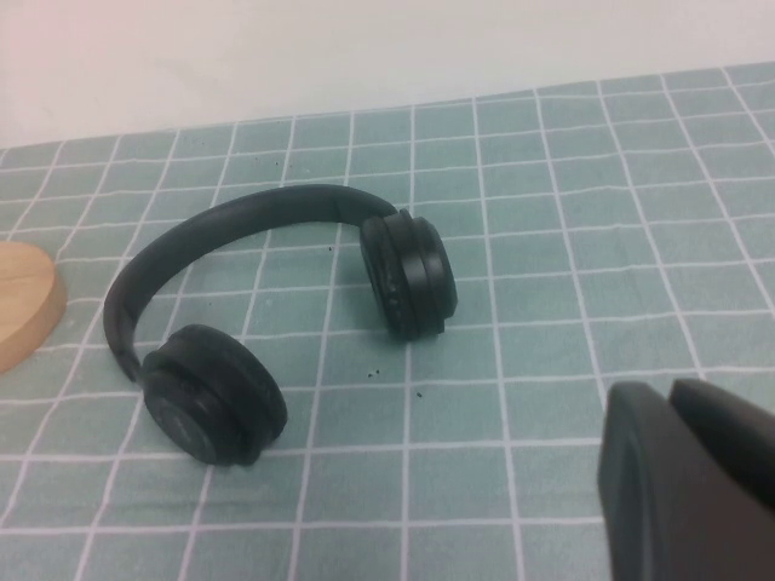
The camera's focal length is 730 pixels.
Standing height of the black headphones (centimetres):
6.6
